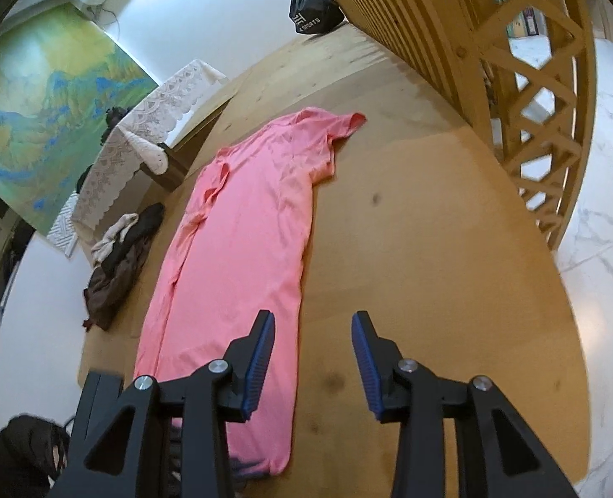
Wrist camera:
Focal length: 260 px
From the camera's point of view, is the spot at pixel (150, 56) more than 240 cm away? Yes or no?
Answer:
No.
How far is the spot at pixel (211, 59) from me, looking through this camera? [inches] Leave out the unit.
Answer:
56.7
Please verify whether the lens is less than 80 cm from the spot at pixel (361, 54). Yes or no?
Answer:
Yes.
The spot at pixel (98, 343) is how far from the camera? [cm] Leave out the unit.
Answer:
57.8
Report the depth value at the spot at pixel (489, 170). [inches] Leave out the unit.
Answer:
7.4
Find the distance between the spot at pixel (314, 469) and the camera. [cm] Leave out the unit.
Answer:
14.6
